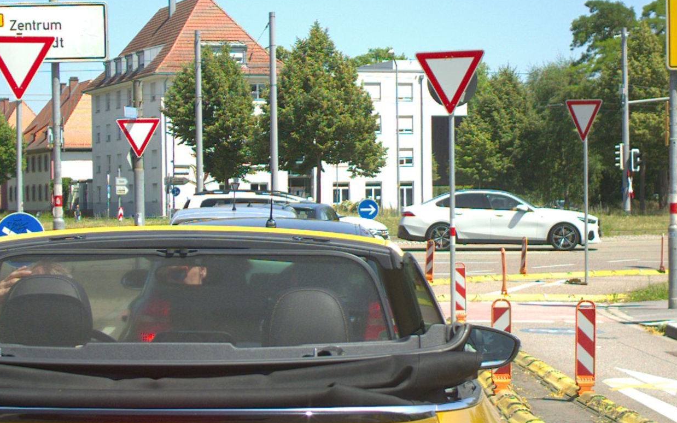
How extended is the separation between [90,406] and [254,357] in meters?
0.95

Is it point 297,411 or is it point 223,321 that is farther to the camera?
point 223,321

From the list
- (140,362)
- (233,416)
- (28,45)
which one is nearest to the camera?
(233,416)

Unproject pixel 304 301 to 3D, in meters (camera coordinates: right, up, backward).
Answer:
(-0.08, -0.22, -4.63)

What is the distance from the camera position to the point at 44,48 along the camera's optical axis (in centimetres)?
2119

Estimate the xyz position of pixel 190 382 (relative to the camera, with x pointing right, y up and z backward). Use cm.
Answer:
(-30, -34, -378)

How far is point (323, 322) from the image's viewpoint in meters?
4.62

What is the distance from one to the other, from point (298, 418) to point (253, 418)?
87 millimetres

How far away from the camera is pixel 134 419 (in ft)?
11.8

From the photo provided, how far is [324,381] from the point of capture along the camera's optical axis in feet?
12.3

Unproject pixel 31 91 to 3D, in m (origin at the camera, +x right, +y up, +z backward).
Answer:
(-3.49, 1.36, -21.21)

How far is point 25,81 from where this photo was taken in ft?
69.8

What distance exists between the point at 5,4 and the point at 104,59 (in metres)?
1.52

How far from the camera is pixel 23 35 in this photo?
83.0 feet

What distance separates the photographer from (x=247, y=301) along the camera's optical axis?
4.65 metres

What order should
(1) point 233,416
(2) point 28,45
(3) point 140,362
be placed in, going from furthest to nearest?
1. (2) point 28,45
2. (3) point 140,362
3. (1) point 233,416

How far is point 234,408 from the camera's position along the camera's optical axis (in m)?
3.66

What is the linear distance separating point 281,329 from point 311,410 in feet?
3.00

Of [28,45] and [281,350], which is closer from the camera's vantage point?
[281,350]

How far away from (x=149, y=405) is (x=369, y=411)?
0.43 metres

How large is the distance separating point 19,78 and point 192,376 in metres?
17.5

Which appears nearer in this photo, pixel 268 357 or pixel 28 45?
pixel 268 357

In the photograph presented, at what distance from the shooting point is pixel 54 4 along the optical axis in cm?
2533
